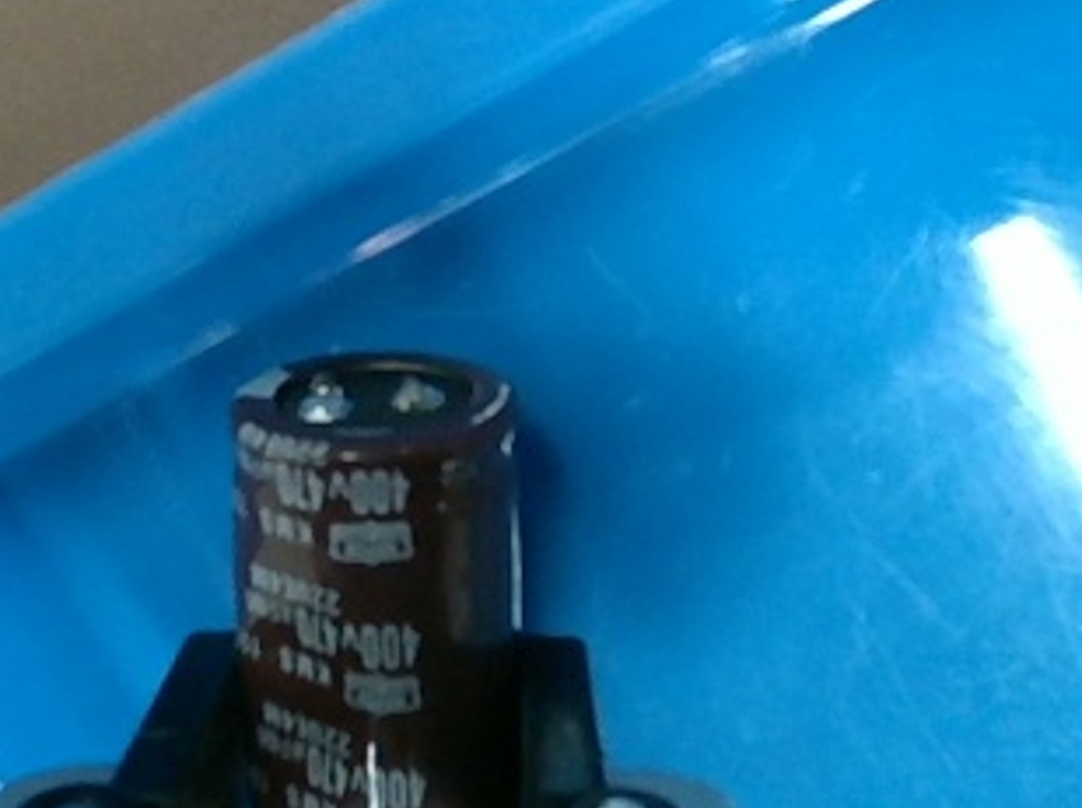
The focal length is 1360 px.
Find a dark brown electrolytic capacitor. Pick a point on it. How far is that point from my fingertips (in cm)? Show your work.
Where the fingertips would meet: at (381, 762), depth ≈ 16.4 cm
Dark brown electrolytic capacitor: at (372, 459), depth ≈ 13.0 cm
Ahead = object depth - fingertip depth = 13.0 - 16.4 = -3.4 cm
Right of the fingertips ≈ 0.1 cm
Down from the fingertips ≈ -4.2 cm
Distance = sqrt(ahead^2 + right^2 + down^2) = sqrt((-3.4)^2 + 0.1^2 + (-4.2)^2) = 5.4 cm
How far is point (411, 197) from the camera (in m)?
0.15
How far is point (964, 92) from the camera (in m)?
0.15
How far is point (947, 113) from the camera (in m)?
0.15
